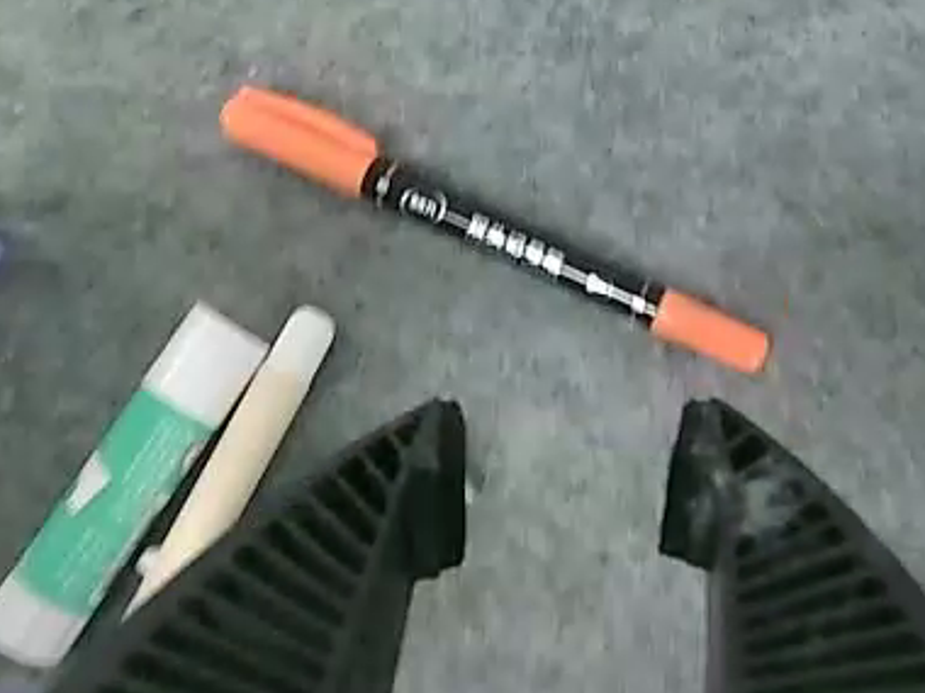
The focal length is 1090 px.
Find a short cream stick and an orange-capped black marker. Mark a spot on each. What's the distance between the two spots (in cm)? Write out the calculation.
Short cream stick: at (251, 434), depth ≈ 24.1 cm
Orange-capped black marker: at (485, 227), depth ≈ 25.2 cm
Offset across the image ≈ 6.8 cm
Depth offset = 25.2 − 24.1 = 1.1 cm
Straight-line distance = √(offset across the image² + depth offset²) = √(6.8² + 1.1²) = 6.9 cm
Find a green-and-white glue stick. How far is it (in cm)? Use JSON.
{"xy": [120, 487], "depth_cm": 23.3}
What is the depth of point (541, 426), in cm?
24.7
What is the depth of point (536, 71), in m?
0.270
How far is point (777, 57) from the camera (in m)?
0.266
